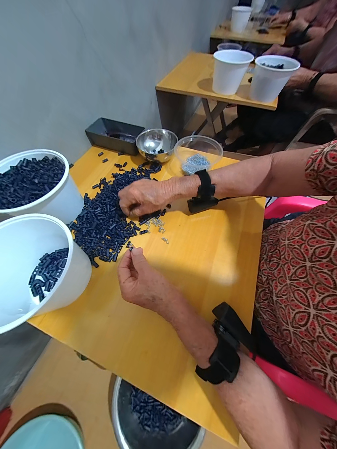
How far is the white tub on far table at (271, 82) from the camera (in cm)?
63.5
